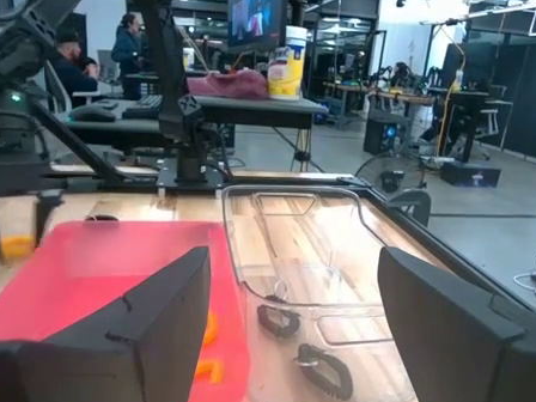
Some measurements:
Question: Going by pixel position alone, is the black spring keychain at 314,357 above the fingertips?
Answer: No.

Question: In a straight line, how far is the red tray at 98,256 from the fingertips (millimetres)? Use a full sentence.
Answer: The separation between the fingertips and the red tray at 98,256 measures 392 mm.

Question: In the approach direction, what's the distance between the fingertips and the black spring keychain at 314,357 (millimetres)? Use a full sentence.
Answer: Along the gripper's pointing direction, the black spring keychain at 314,357 lies ahead of the fingertips by 188 mm.

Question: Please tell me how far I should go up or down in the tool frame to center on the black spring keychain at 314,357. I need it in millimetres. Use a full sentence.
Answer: In the gripper frame, the vertical correction needed to align with the black spring keychain at 314,357 is 210 mm down.

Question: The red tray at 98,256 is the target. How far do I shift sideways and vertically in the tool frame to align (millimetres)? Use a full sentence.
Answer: Aligning the claw with the red tray at 98,256 in the tool frame takes 198 mm left and 164 mm down.

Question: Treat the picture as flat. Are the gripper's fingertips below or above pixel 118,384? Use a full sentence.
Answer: The gripper's fingertips appear above pixel 118,384 in the picture.

